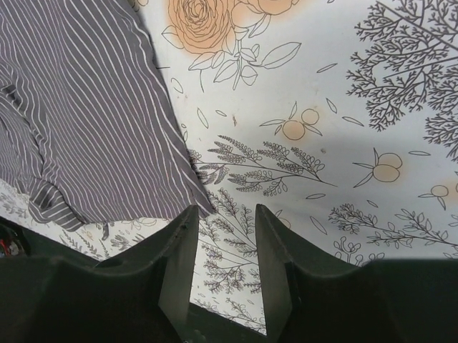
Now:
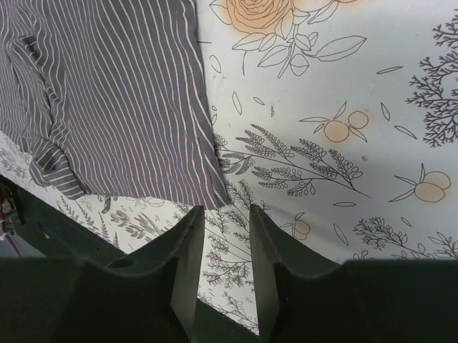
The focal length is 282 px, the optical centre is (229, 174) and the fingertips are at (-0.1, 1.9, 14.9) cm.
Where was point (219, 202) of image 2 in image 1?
[203, 212]
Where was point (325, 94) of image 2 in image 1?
[277, 98]
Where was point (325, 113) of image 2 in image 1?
[280, 115]
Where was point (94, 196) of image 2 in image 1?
[93, 225]
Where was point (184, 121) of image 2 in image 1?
[159, 142]
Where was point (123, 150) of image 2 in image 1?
[111, 178]
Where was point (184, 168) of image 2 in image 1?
[167, 185]
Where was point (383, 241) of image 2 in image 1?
[356, 225]
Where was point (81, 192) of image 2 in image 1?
[79, 223]
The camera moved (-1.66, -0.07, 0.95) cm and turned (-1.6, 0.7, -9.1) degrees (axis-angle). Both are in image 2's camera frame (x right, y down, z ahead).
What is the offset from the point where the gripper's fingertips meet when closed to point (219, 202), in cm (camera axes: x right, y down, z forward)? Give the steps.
Match in image 1: (203, 212)
Lens distortion: small
With the camera's turn undone = (203, 212) rotated by (1.6, -0.7, 9.1) degrees = (195, 199)
Disparity in x = 195 - 219 = -24 px
Pixels from centre = 195 - 229 = -34 px
Depth = (focal length × move right - pixels from centre × move ahead) / disparity = (282 × (-1.66) - (-34) × 0.95) / (-24) = (-468.12 - (-32.3)) / (-24) = -435.82 / (-24) = 18.2 cm
Right of the camera = (x - centre x) × depth / focal length = (219 - 229) × 18.2 / 282 = -0.6 cm
Down from the camera = (y - centre y) × depth / focal length = (202 - 174) × 18.2 / 282 = 1.8 cm
From the fingertips = (right, down, depth) - fingertips = (-0.6, 1.8, 18.2) - (-0.1, 1.9, 14.9) = (-0.5, -0.1, 3.3) cm
Between the fingers? no
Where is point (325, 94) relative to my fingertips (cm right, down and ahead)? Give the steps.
Match in image 1: (277, 98)
Lens distortion: small
With the camera's turn undone = (277, 98) rotated by (1.6, -0.7, 9.1) degrees = (286, 98)
Disparity in x = 286 - 325 = -39 px
Pixels from centre = 286 - 229 = 57 px
Depth = (focal length × move right - pixels from centre × move ahead) / disparity = (282 × (-1.66) - 57 × 0.95) / (-39) = (-468.12 - 54.15) / (-39) = -522.27 / (-39) = 13.4 cm
Right of the camera = (x - centre x) × depth / focal length = (325 - 229) × 13.4 / 282 = 4.6 cm
Down from the camera = (y - centre y) × depth / focal length = (94 - 174) × 13.4 / 282 = -3.8 cm
From the fingertips = (right, down, depth) - fingertips = (4.6, -3.8, 13.4) - (-0.1, 1.9, 14.9) = (4.7, -5.7, -1.5) cm
Between the fingers? no
